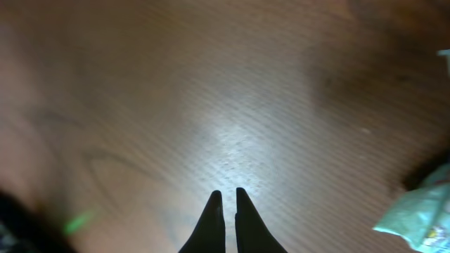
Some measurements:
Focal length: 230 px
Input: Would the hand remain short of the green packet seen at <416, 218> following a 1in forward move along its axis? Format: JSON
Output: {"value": false}
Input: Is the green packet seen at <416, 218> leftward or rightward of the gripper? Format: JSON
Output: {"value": "right"}
